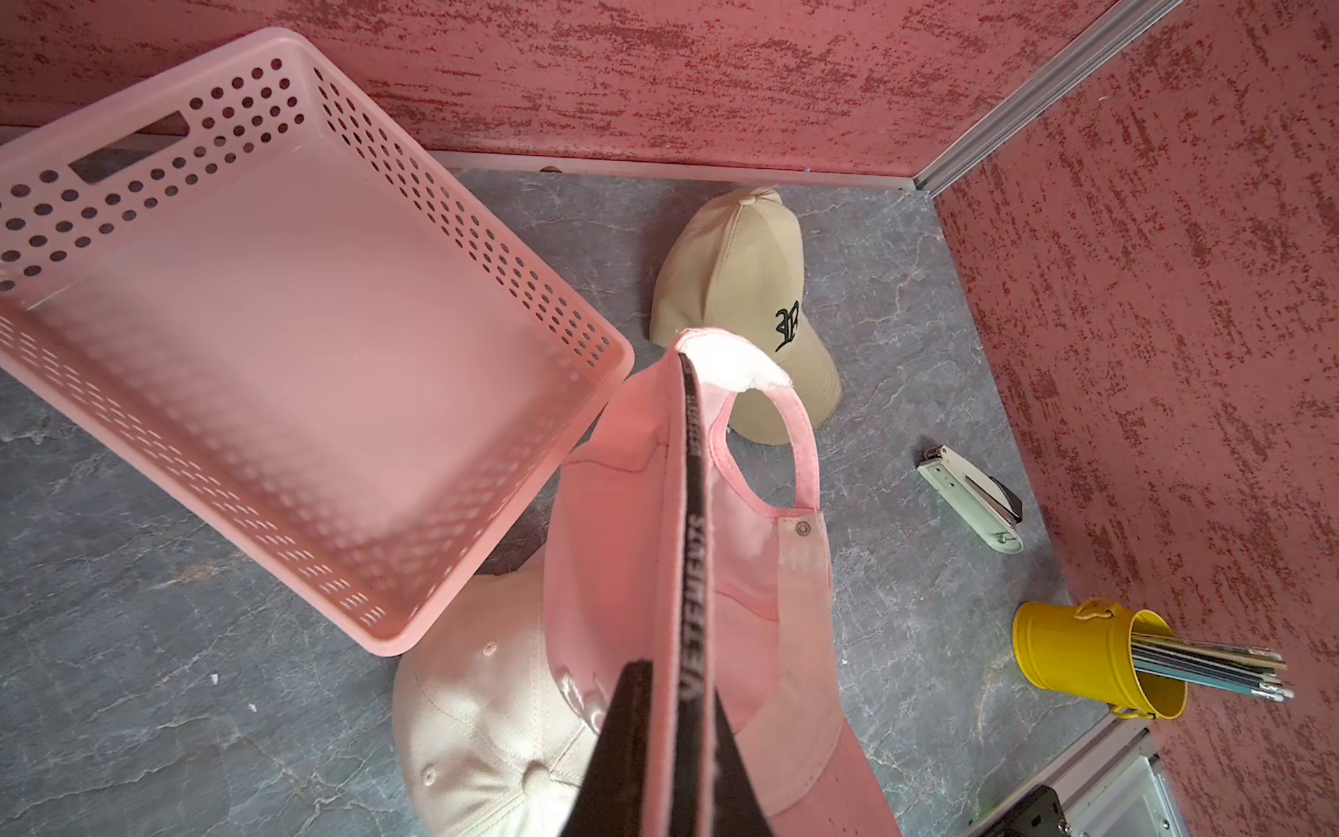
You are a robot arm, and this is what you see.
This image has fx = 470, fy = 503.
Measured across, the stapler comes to 6.1 cm.
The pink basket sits 37.4 cm from the camera.
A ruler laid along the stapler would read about 15.0 cm.
